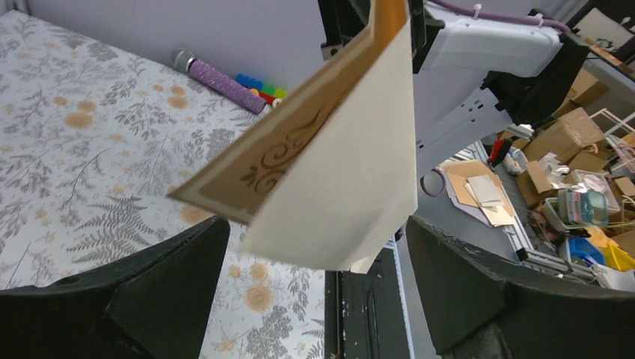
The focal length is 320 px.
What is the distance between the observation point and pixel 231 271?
1.619ft

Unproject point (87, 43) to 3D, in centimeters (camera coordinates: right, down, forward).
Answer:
(-49.5, -29.9, 67.9)

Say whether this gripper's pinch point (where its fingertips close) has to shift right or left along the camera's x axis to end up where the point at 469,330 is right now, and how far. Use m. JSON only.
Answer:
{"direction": "right", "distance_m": 0.043}

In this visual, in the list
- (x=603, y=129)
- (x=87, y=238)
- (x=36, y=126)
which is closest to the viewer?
(x=87, y=238)

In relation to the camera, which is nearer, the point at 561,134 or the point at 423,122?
the point at 423,122

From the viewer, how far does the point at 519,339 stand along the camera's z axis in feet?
0.21

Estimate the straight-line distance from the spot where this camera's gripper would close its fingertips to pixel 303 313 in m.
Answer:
0.39

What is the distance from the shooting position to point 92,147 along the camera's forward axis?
0.53 metres

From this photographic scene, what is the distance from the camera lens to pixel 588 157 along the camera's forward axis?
2719mm

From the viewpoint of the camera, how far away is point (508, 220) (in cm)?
89.1

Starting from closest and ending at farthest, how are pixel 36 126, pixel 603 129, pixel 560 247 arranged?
1. pixel 36 126
2. pixel 560 247
3. pixel 603 129

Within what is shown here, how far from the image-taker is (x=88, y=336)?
0.200 ft

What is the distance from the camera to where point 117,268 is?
0.278 ft

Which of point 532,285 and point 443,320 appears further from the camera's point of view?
point 443,320

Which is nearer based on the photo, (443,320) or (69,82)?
(443,320)

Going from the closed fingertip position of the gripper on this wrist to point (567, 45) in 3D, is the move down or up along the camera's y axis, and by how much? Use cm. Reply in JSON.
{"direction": "up", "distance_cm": 18.3}

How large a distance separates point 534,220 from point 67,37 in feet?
9.84

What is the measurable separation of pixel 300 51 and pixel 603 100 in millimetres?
4062

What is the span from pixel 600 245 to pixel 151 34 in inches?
121.18

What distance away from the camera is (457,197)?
86.5 centimetres

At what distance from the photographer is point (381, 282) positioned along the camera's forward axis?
1.937 feet

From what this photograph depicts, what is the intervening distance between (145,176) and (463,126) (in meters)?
0.52

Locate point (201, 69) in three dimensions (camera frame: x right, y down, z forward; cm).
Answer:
(-26.7, -25.6, 72.5)

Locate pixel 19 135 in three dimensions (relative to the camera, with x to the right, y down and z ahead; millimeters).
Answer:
(-463, -73, 493)

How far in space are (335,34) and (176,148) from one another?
0.45 metres

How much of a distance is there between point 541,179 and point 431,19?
9.325 ft

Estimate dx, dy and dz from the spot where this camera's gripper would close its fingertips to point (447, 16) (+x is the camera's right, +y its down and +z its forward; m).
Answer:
(0.141, -0.198, 0.196)
